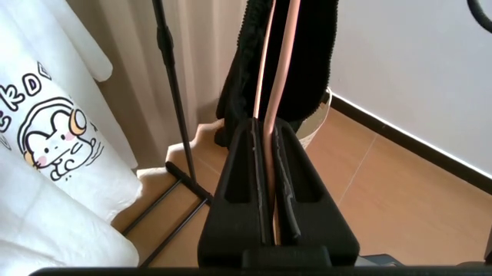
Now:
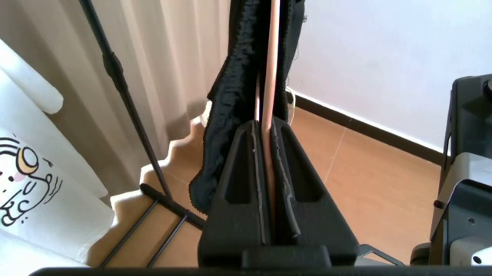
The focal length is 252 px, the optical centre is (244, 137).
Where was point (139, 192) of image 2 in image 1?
[164, 170]
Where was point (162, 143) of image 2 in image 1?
[191, 125]
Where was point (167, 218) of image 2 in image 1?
[188, 199]
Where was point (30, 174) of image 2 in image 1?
[78, 135]
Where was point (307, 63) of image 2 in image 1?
[347, 62]
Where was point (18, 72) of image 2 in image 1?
[78, 36]
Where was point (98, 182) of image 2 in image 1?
[131, 153]
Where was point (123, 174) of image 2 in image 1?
[153, 150]
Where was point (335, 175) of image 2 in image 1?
[360, 180]
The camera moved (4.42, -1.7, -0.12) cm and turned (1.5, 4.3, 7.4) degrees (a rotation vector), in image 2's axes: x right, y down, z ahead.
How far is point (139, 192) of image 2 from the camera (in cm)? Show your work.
In image 1: (164, 170)
Lens distortion: small
Without the rotation = (164, 170) rotated by (-1.5, -4.3, -7.4) degrees = (148, 189)
Parallax in x = 148 - 139 = 9 px, too small to triangulate
Depth ≈ 119.7 cm
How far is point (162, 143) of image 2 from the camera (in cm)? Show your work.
In image 1: (191, 125)
Lens distortion: small
Without the rotation = (191, 125) rotated by (-1.5, -4.3, -7.4) degrees = (170, 140)
Parallax in x = 170 - 162 = 8 px, too small to triangulate
Depth ≈ 123.7 cm
